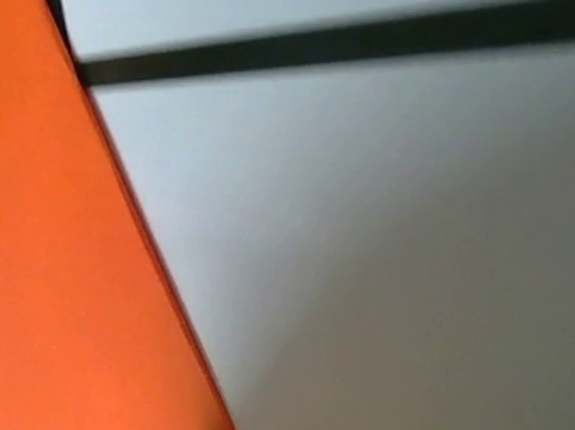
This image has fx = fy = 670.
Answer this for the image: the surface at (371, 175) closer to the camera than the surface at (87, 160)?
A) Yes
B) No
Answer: A
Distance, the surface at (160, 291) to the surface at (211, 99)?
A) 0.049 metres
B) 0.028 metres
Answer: B
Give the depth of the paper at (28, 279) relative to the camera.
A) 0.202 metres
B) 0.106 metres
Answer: B
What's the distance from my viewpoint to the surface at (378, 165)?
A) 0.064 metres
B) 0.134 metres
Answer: A
